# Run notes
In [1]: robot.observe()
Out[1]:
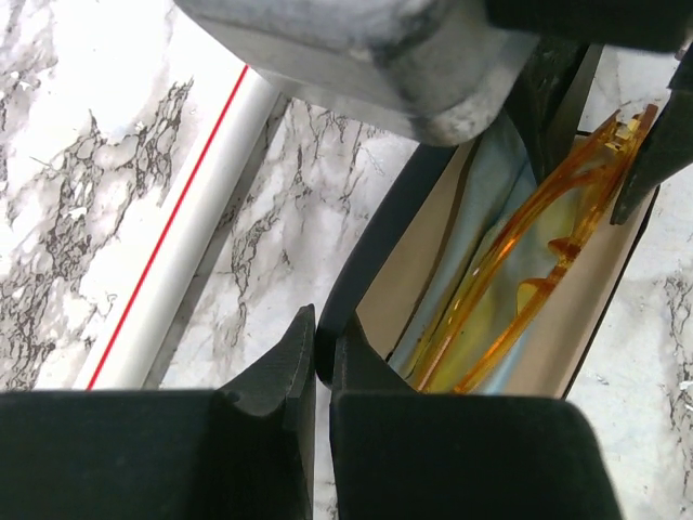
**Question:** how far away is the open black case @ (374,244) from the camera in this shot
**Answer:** 0.119 metres

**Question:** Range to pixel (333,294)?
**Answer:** 0.117 metres

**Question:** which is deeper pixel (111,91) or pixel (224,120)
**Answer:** pixel (111,91)

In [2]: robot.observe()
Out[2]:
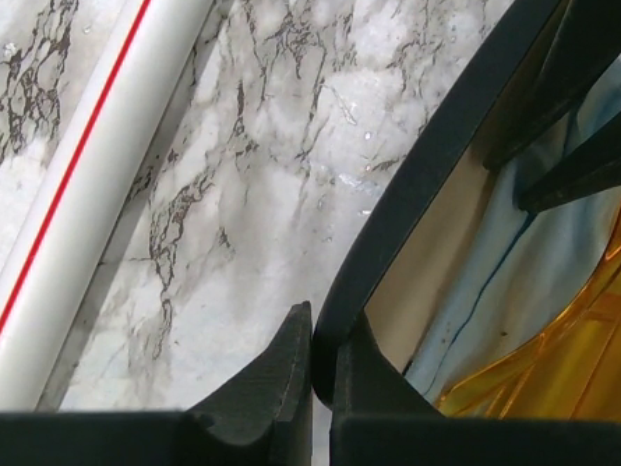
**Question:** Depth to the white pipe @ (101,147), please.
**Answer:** 0.179 metres

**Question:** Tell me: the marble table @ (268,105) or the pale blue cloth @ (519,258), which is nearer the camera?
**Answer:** the pale blue cloth

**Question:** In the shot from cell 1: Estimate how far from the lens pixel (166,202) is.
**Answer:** 0.186 metres

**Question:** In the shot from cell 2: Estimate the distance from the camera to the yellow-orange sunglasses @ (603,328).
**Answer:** 0.154 metres

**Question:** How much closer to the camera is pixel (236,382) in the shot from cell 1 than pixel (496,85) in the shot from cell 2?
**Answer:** 0.033 metres

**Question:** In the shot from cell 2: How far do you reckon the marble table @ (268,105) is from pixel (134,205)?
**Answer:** 0.061 metres

